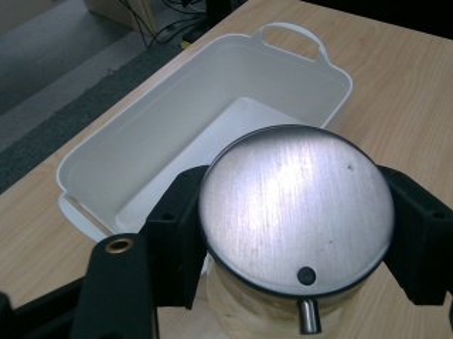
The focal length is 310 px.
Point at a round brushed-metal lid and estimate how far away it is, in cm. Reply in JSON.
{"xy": [293, 215], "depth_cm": 7.5}
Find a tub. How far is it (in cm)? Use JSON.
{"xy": [190, 134], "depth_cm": 39.2}
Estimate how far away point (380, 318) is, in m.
0.27
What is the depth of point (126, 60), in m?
1.60
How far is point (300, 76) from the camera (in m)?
0.35
